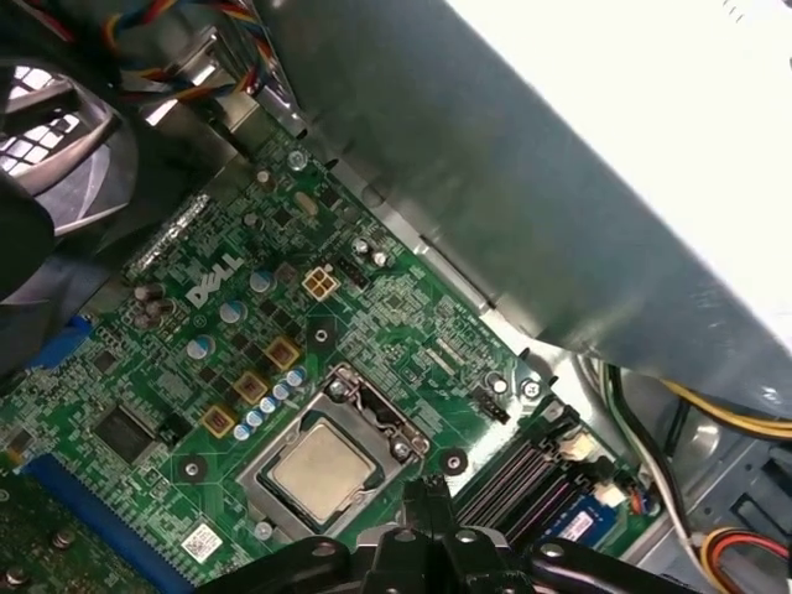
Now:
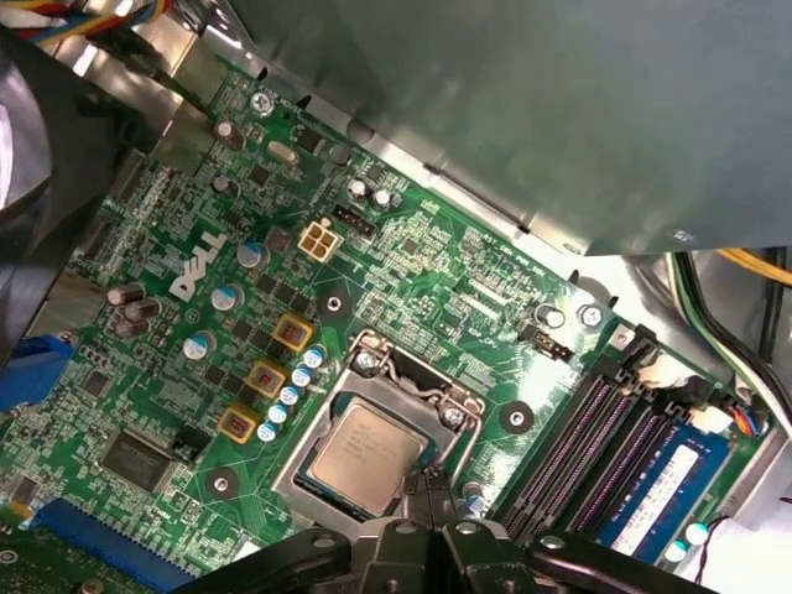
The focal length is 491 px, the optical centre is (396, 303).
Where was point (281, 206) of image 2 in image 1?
[294, 246]
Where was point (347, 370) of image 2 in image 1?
[320, 393]
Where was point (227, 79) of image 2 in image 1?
[272, 134]
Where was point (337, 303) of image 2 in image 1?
[323, 336]
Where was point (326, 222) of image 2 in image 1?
[328, 267]
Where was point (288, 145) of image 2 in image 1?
[311, 198]
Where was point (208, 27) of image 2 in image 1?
[265, 87]
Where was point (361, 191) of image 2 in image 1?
[364, 249]
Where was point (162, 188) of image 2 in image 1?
[199, 210]
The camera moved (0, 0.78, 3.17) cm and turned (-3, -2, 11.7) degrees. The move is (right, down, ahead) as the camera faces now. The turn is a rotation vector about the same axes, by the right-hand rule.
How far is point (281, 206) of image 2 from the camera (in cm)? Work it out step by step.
Match in image 1: (294, 246)
Lens distortion: small
With the camera's turn undone = (294, 246) rotated by (3, 2, -11.7) degrees = (299, 241)
Shift in y = 241 − 206 = 35 px
Pixels from centre = 241 − 303 = -62 px
Depth = (focal length × move down − pixels from centre × move ahead) ÷ shift = (491 × 0.78 − (-62) × 3.17) ÷ 35 = (382.98 − (-196.54)) ÷ 35 = 579.52 ÷ 35 = 16.6 cm
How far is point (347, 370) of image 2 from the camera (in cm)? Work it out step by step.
Match in image 1: (320, 393)
Lens distortion: small
With the camera's turn undone = (320, 393) rotated by (3, 2, -11.7) degrees = (355, 378)
Shift in x = 355 − 347 = 8 px, too small to triangulate
Estimated depth ≈ 16.5 cm
